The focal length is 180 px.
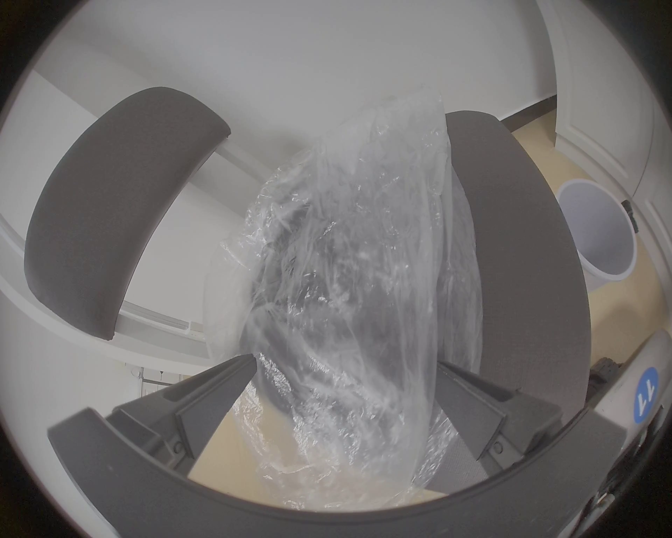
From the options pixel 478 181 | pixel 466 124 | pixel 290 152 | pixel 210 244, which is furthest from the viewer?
pixel 290 152

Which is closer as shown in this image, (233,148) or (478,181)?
(478,181)

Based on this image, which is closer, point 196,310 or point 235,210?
point 235,210

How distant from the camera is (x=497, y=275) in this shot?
0.093 metres

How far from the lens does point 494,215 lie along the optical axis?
4.15 inches

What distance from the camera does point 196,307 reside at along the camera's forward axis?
539 millimetres

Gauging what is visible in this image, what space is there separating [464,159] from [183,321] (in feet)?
2.908

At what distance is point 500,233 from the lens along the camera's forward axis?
0.099 metres

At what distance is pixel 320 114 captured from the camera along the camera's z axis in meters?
0.418

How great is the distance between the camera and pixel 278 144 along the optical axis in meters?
0.460

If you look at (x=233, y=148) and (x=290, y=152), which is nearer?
(x=233, y=148)

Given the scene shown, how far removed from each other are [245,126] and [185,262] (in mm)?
402

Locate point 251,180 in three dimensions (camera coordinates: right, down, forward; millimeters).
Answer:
(-165, -177, 318)

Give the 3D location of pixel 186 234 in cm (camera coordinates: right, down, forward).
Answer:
(-31.2, -7.5, 31.1)

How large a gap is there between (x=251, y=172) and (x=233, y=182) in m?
0.041

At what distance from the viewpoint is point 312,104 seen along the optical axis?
0.390m

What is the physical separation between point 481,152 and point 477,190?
0.177ft

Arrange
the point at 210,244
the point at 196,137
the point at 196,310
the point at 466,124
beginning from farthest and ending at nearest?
the point at 196,310 → the point at 210,244 → the point at 196,137 → the point at 466,124

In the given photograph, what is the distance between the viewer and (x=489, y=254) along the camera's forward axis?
0.329 ft

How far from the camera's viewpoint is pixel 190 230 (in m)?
0.307

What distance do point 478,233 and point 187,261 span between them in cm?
53.2

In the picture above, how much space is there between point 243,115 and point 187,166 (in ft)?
1.008

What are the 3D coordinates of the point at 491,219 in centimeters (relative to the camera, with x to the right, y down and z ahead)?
(11.7, -3.8, 10.6)
